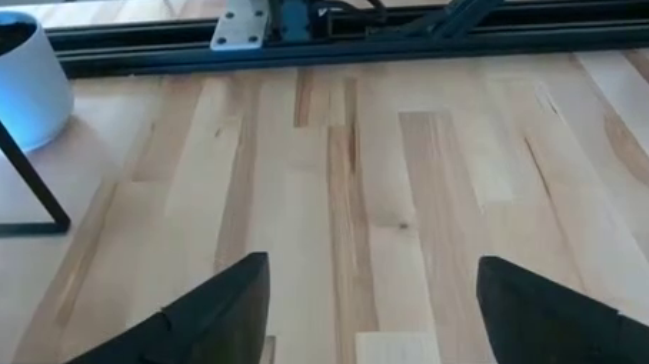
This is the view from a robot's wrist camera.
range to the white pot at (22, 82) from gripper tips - 13.5 in.
